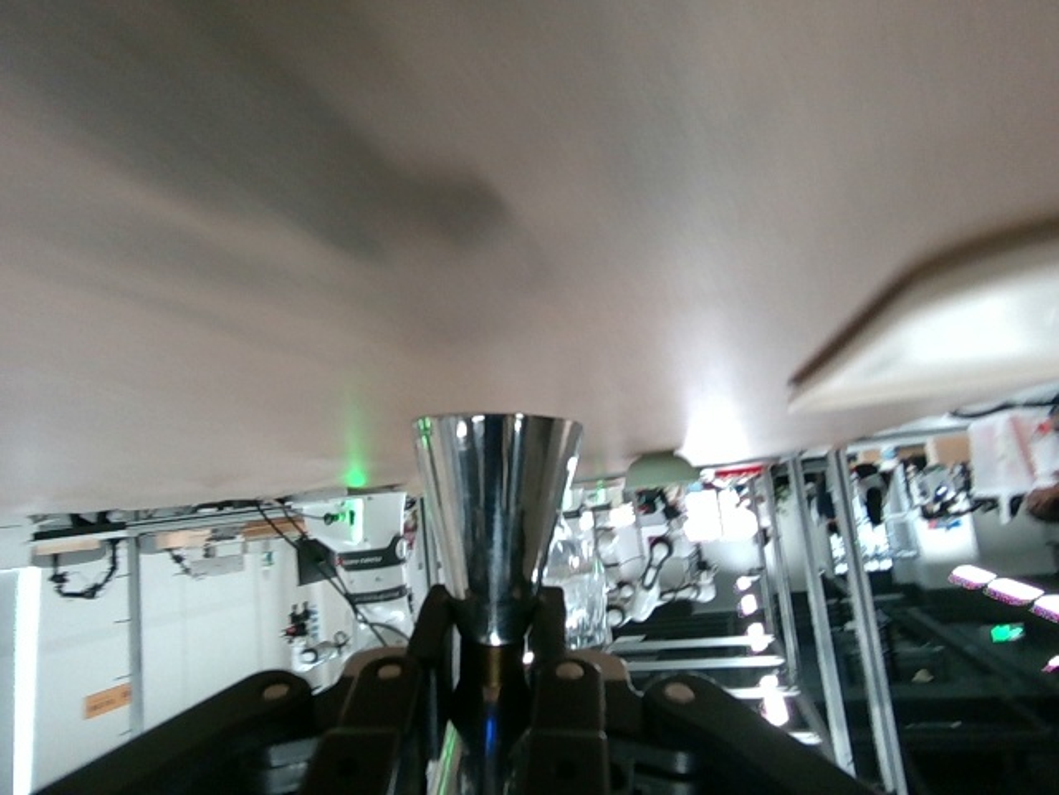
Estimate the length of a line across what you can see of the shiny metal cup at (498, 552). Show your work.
True span ≈ 5.0 cm
Edges: (498, 414), (498, 645)
Span in the image = 645 − 414 = 231 px
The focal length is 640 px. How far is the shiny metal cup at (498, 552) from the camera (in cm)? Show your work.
Depth = focal length × true span / span in the image = 640 × 5.0 / 231 = 13.9 cm
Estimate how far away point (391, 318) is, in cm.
19.1
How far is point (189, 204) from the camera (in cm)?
11.2
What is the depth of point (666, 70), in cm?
9.1
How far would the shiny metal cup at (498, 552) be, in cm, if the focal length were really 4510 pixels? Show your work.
Depth = focal length × true span / span in the image = 4510 × 5.0 / 231 = 97.6 cm
